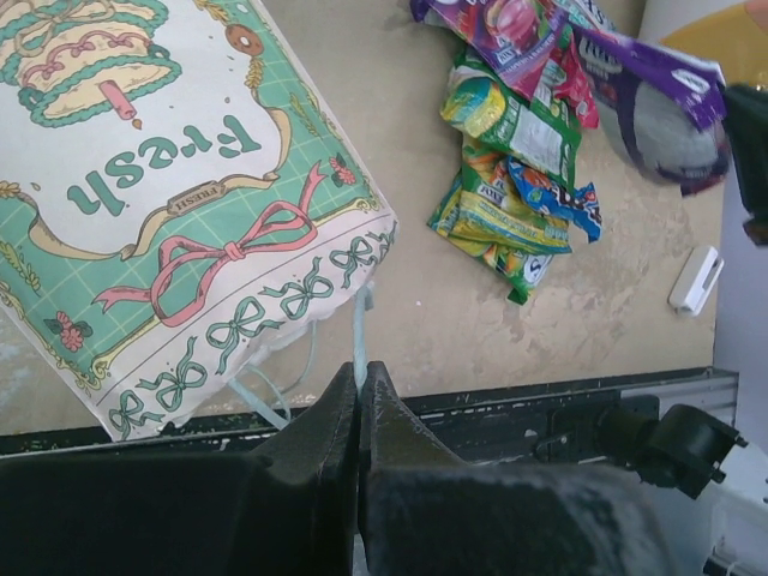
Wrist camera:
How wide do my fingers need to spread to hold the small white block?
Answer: 0.047 m.
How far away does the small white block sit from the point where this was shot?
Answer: 0.642 m.
